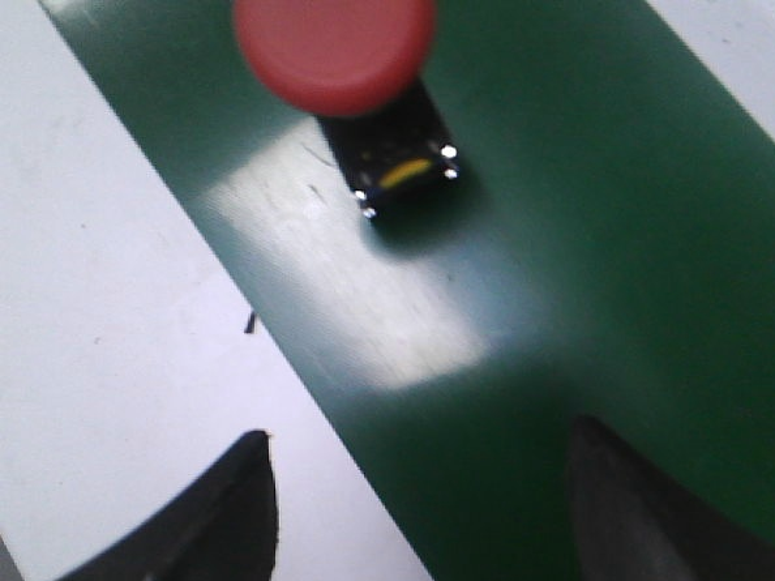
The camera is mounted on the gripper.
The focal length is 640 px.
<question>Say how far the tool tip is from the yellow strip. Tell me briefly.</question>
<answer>The yellow strip is 7.3 cm away.</answer>
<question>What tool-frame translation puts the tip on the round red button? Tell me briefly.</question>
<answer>Move the gripper 1.4 cm left, 7.1 cm up and 0.0 cm back.</answer>
